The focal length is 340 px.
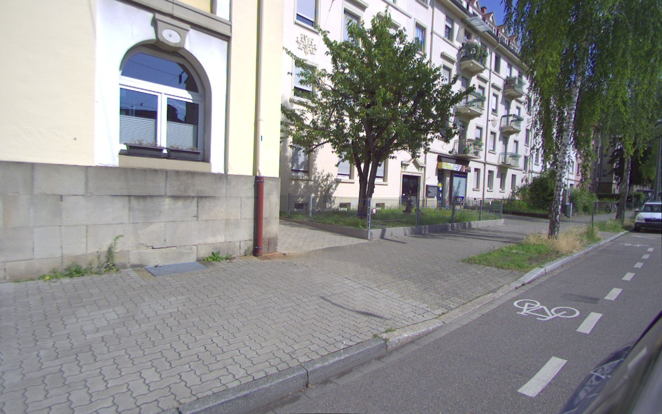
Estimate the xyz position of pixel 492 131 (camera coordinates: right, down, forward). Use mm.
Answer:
(14065, -5849, 29042)

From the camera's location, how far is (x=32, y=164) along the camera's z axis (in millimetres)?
4504

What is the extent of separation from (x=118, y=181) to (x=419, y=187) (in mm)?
19512

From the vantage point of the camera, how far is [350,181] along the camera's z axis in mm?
17540

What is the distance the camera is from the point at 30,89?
14.7 feet

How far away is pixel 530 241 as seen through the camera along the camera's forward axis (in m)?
9.78

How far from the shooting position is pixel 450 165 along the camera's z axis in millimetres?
23522

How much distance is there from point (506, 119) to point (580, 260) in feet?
86.0

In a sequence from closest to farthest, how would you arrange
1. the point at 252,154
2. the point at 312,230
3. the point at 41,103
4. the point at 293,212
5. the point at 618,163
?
the point at 41,103, the point at 252,154, the point at 312,230, the point at 293,212, the point at 618,163

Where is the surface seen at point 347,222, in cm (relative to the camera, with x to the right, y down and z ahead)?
(66, 58, 1073)

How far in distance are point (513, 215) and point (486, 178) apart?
7.32 m

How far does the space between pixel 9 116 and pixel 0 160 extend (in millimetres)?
557

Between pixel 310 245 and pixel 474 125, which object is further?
pixel 474 125

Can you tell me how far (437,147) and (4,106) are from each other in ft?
72.5

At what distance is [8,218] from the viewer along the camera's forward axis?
437 centimetres

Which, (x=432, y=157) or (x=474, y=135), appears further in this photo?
(x=474, y=135)

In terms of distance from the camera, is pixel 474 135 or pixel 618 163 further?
pixel 618 163

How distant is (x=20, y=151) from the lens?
4.49m

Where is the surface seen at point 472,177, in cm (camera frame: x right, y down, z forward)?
(1146, -197, 2695)

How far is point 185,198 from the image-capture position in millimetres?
5864

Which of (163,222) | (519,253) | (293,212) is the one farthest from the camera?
(293,212)

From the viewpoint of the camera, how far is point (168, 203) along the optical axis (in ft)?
18.6

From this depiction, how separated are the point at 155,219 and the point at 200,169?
3.79 feet
